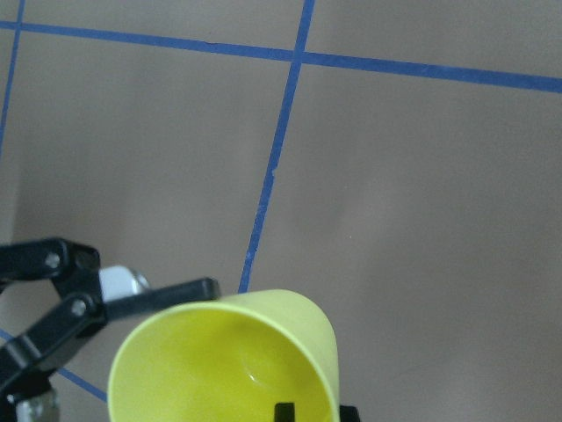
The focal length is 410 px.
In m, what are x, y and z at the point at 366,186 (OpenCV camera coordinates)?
(0.071, -0.019, 0.337)

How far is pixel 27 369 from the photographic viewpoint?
5.85 inches

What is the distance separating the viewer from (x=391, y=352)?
0.331 meters

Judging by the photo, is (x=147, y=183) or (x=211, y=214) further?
(x=147, y=183)

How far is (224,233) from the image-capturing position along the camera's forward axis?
0.395 m

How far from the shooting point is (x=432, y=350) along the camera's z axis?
0.318 meters

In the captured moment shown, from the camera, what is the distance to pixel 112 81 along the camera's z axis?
45.2cm

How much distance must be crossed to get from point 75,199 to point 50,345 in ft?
1.222

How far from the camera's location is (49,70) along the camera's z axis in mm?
494

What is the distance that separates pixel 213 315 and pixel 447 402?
0.770 ft

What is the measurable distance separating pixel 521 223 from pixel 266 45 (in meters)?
0.260

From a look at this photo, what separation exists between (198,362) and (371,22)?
0.952ft

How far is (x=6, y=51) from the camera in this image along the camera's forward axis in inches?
20.80

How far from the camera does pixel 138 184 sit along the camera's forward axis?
43.8 centimetres

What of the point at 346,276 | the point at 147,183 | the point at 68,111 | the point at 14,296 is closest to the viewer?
the point at 346,276

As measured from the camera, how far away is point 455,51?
308 millimetres

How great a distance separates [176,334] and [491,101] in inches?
10.65

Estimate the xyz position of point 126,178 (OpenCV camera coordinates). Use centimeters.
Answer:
(-17.1, -3.5, 44.6)

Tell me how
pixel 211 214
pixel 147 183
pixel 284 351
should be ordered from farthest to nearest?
pixel 147 183 > pixel 211 214 > pixel 284 351

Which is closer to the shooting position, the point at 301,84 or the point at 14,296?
the point at 301,84

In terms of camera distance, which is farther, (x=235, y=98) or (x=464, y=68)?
(x=235, y=98)

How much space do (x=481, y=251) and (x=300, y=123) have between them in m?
0.180

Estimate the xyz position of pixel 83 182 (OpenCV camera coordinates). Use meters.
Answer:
(-0.231, -0.032, 0.473)
